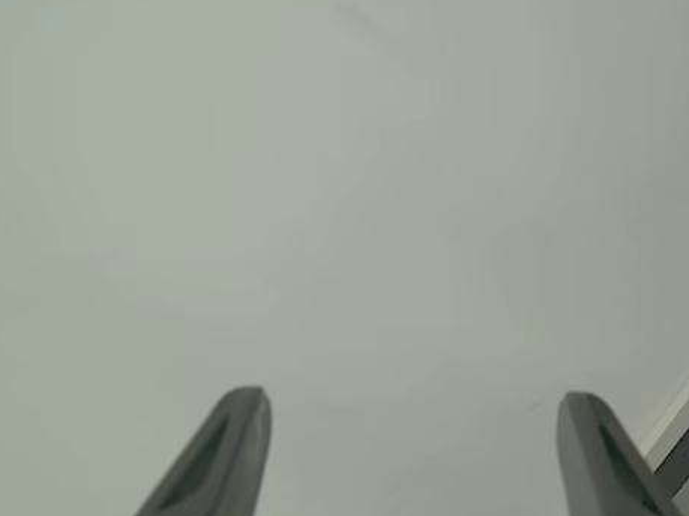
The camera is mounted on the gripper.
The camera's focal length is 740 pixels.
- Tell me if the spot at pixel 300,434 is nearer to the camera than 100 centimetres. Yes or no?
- yes
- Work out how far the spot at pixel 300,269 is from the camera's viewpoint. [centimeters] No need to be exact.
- I'd say 62 centimetres.
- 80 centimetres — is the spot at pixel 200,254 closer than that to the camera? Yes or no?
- yes
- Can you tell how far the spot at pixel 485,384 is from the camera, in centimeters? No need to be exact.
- It's 67 centimetres away.
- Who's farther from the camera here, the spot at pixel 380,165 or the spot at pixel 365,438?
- That's the spot at pixel 365,438.
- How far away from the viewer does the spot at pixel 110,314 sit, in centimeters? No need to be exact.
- The spot at pixel 110,314 sits about 65 centimetres away.
